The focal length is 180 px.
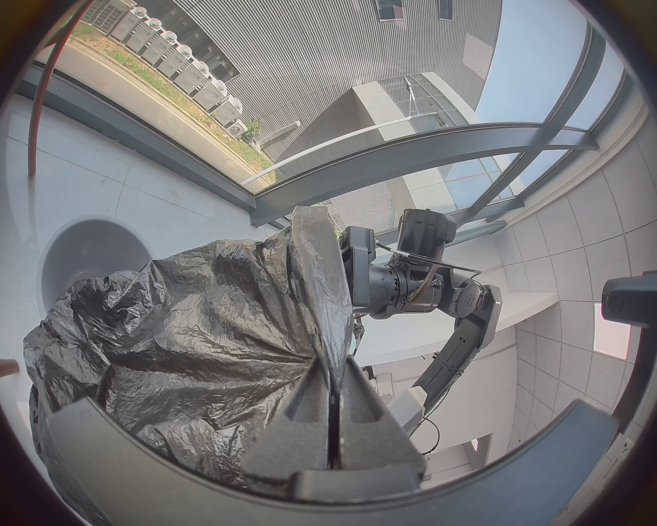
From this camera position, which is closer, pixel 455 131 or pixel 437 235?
pixel 437 235

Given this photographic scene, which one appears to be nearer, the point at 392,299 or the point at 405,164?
the point at 392,299

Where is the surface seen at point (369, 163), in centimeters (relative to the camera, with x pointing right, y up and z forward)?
(19.7, 47.8, 77.7)

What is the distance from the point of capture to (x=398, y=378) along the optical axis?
103.56 inches

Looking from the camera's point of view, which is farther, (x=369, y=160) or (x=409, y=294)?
(x=369, y=160)

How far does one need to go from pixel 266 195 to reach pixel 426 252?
944 mm

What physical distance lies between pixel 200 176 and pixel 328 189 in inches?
22.63

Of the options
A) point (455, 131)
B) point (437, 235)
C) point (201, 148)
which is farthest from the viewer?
point (455, 131)

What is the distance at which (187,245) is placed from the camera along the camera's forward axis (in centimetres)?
53.0

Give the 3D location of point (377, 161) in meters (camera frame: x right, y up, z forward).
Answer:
(0.234, 0.491, 0.767)

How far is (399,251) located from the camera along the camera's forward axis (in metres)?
0.20

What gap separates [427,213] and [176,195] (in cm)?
77.2

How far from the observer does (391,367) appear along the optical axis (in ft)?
9.06

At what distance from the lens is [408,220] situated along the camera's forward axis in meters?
0.19

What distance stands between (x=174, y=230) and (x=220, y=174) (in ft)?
1.19

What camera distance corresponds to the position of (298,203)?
0.87 meters

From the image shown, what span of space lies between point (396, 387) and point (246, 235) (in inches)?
127.45

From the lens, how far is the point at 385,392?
257.1 centimetres

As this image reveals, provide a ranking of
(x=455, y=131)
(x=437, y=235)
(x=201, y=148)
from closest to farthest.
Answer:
1. (x=437, y=235)
2. (x=201, y=148)
3. (x=455, y=131)

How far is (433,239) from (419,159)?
2.532 ft

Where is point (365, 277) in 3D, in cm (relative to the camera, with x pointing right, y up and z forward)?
(3.1, -1.2, 14.7)

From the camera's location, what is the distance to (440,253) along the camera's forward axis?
180 mm

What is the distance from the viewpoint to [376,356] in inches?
76.23
